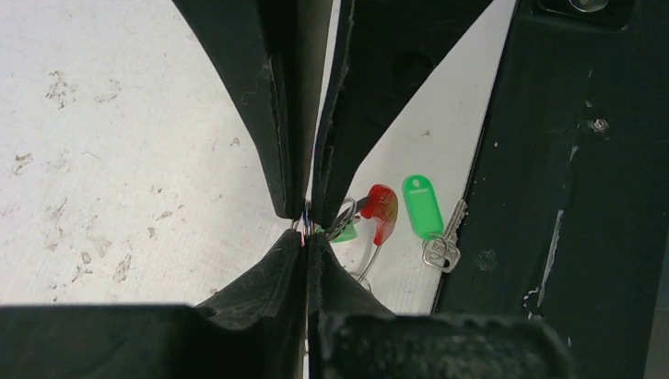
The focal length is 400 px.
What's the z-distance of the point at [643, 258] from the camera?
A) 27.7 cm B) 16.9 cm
A
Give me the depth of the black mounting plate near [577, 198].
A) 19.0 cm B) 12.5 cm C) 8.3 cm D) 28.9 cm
D
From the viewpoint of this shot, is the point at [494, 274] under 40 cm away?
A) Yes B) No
A
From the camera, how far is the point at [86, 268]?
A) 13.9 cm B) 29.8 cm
B
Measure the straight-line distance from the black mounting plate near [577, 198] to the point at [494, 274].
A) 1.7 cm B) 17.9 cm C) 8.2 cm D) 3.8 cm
C
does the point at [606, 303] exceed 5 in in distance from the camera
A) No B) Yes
B
